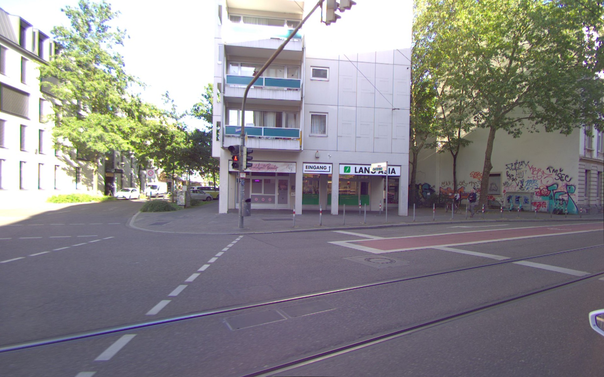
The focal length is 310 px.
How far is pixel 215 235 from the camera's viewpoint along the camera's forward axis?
34.6 feet

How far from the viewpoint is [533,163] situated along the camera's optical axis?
88.3ft

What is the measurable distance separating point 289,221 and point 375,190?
1173cm

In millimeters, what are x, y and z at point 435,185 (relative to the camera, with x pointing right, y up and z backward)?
(14745, 599, -34925)

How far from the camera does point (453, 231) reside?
12.6 m

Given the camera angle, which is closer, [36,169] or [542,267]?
[542,267]

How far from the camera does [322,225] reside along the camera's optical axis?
13515 millimetres

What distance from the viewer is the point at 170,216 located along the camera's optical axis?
53.1 ft

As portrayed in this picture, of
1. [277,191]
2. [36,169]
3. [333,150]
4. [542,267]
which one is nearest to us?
[542,267]

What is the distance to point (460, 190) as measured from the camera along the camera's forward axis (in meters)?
32.7

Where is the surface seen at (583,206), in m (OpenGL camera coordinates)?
(22.72, -1.22, -25.25)

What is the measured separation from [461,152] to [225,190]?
2571 centimetres

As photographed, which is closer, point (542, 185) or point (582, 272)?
point (582, 272)

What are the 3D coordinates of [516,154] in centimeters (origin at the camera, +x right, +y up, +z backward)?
(1921, 317, -2808)

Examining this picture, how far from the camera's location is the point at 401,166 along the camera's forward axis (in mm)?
20246

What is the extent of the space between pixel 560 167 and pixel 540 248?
2235 centimetres

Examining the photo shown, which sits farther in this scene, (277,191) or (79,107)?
(79,107)

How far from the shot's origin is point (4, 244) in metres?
7.97

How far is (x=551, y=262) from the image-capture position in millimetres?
6716

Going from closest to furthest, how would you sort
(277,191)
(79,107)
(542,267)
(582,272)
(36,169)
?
(582,272) → (542,267) → (277,191) → (36,169) → (79,107)

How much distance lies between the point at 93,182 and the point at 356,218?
31625 mm

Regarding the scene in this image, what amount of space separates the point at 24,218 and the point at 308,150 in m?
14.8

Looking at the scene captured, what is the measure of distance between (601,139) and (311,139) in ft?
89.8
